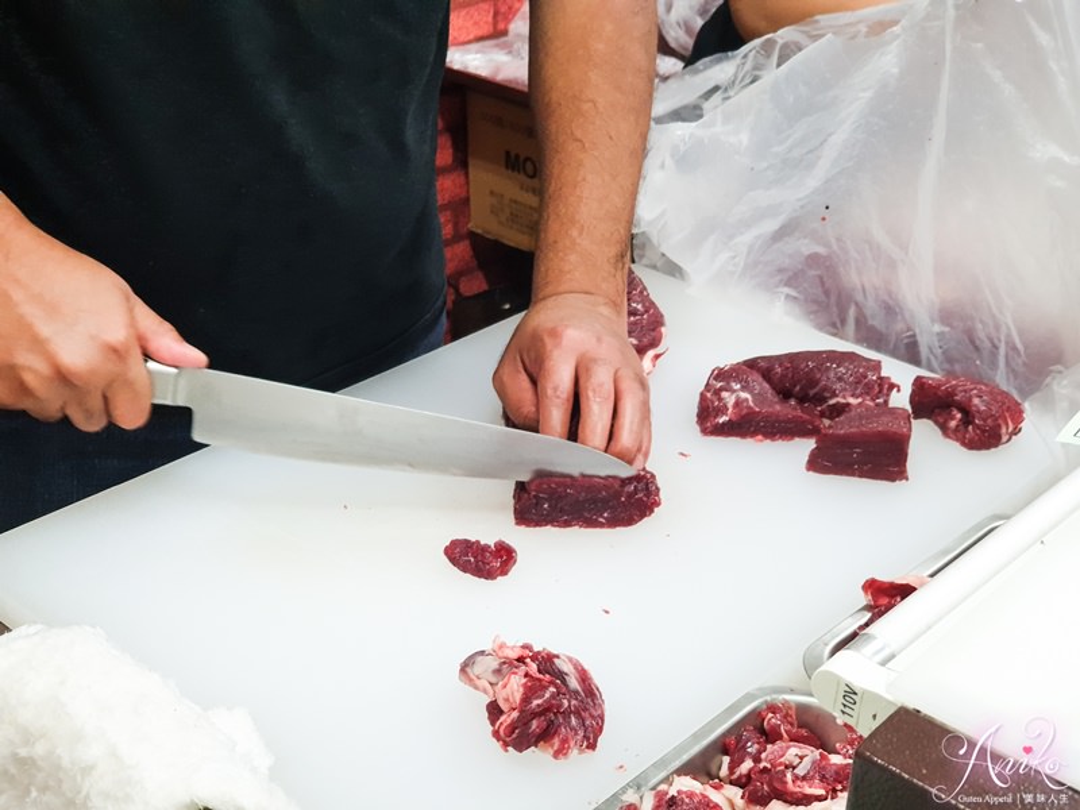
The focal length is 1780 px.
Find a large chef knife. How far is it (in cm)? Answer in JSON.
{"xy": [365, 429], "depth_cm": 100.4}
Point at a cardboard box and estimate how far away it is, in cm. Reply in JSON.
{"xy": [502, 169], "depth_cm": 187.7}
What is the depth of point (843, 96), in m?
1.27
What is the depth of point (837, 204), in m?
1.29
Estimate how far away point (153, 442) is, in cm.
115.5
